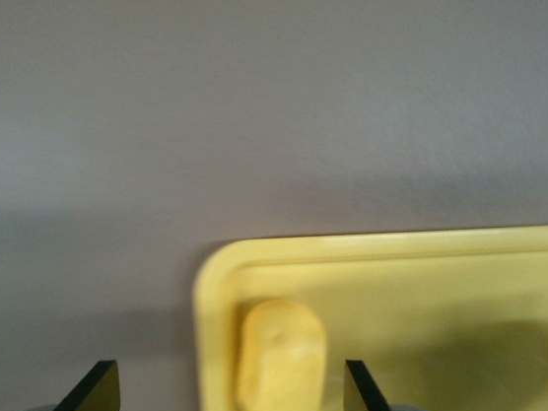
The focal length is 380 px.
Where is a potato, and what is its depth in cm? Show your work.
Position in the image: (280, 369)
Endpoints: (238, 366), (324, 375)
Span in the image = √((324 − 238)² + (375 − 366)²) = 86 px
True span ≈ 6.0 cm
Depth = focal length × true span ÷ span in the image = 380 × 6.0 ÷ 86 = 26.5 cm
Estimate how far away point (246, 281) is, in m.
0.280
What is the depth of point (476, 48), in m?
0.260
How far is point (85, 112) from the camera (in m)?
0.256
